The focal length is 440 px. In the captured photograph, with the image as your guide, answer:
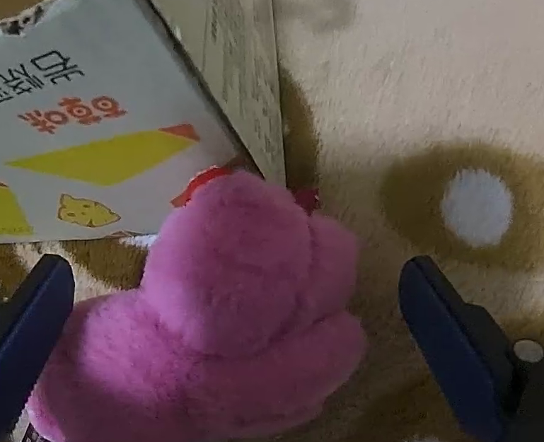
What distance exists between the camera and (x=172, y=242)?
9.5 centimetres

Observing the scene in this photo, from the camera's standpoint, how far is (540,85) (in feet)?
0.463

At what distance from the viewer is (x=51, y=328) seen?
93mm

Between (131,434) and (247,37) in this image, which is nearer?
(131,434)

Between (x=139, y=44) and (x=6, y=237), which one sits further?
(x=6, y=237)

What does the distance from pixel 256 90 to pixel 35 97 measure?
0.220 ft

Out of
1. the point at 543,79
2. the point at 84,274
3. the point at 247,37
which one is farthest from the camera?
the point at 84,274

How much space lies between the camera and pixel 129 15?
0.198 feet

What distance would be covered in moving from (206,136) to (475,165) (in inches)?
3.77

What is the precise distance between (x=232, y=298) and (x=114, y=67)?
51mm

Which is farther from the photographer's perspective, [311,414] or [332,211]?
[332,211]

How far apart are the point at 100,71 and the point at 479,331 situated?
0.091 m

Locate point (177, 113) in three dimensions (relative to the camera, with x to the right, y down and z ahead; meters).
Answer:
(-0.020, -0.022, 0.088)

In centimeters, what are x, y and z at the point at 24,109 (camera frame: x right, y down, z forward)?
(-5.3, -2.2, 8.1)

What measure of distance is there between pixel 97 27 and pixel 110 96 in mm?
20

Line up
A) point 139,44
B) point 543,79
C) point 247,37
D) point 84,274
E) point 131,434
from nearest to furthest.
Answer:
point 139,44 < point 131,434 < point 247,37 < point 543,79 < point 84,274

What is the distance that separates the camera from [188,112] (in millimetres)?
88

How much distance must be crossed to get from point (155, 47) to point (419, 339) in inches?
3.49

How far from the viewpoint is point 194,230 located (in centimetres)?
9.3

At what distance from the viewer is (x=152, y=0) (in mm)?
61

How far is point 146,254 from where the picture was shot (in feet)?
0.543

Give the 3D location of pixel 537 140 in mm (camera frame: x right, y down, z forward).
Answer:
(97, -24, 135)

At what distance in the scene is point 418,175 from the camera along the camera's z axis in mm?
145
